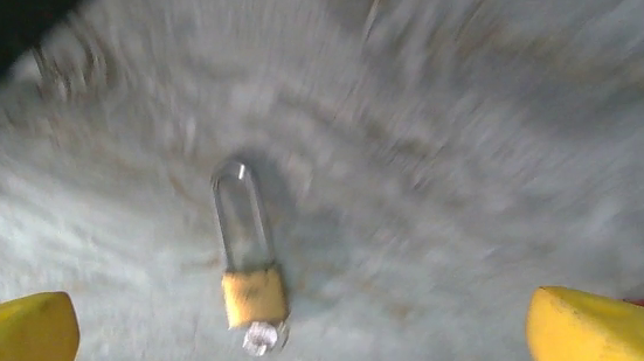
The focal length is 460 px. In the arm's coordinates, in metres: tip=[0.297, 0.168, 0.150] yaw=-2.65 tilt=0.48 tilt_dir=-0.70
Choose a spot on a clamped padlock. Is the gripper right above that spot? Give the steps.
Clamped padlock: at (255, 297)
Going straight down, the gripper lands at: (352, 214)
Gap right in the picture ≈ -0.047 m
Gap up in the picture ≈ -0.039 m
Picture right, in the arm's axes = (cos(yaw), sin(yaw)) = (cos(-2.65), sin(-2.65)) = (-0.882, -0.472)
Picture up, in the arm's axes = (-sin(yaw), cos(yaw)) = (0.472, -0.882)
Move = gap right × picture right + gap up × picture up = -0.047 × (-0.882, -0.472) + (-0.039) × (0.472, -0.882) = (0.023, 0.057) m
Target = tip + move = (0.297, 0.168) + (0.023, 0.057) = (0.320, 0.225) m
Distance to move = √(0.023² + 0.057²) = 0.061 m
Lined up (within 0.02 m)? 0.061 ≥ 0.02, so no
